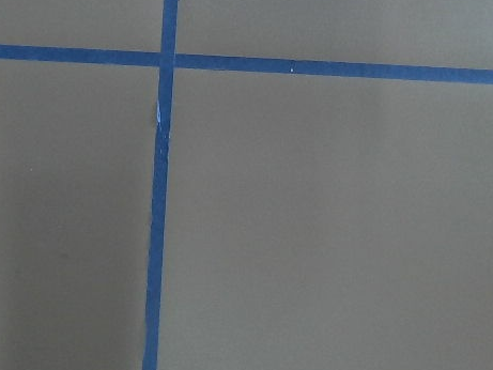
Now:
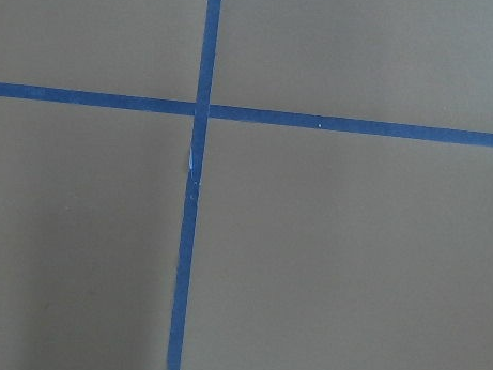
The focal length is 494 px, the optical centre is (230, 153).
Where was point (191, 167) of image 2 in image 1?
[160, 120]
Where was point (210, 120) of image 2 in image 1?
[176, 70]
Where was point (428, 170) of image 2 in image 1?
[406, 111]
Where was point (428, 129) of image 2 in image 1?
[405, 68]
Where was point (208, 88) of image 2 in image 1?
[172, 36]
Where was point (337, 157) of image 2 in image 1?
[311, 102]
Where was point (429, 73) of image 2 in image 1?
[404, 9]
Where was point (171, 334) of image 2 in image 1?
[148, 292]
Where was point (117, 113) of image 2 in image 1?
[78, 68]
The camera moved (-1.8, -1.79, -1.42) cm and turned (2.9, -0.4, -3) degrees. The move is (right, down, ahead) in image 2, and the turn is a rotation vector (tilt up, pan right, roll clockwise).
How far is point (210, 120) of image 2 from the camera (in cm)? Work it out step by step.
Same point in image 1: (176, 70)
Lens distortion: small
With the camera's turn undone = (176, 70) rotated by (-2.9, 0.4, 3) degrees = (184, 93)
Disparity in y = 93 − 120 = -27 px
Pixels from centre = 93 − 153 = -60 px
Depth = (focal length × move down − pixels from centre × move ahead) / disparity = (494 × (-1.79) − (-60) × (-1.42)) / (-27) = (-884.26 − 85.2) / (-27) = -969.46 / (-27) = 35.9 cm
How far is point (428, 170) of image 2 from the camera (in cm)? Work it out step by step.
Same point in image 1: (406, 111)
Lens distortion: small
With the camera's turn undone = (406, 111) rotated by (-2.9, 0.4, 3) degrees = (411, 145)
Disparity in y = 145 − 170 = -25 px
Pixels from centre = 145 − 153 = -8 px
Depth = (focal length × move down − pixels from centre × move ahead) / disparity = (494 × (-1.79) − (-8) × (-1.42)) / (-25) = (-884.26 − 11.36) / (-25) = -895.62 / (-25) = 35.8 cm
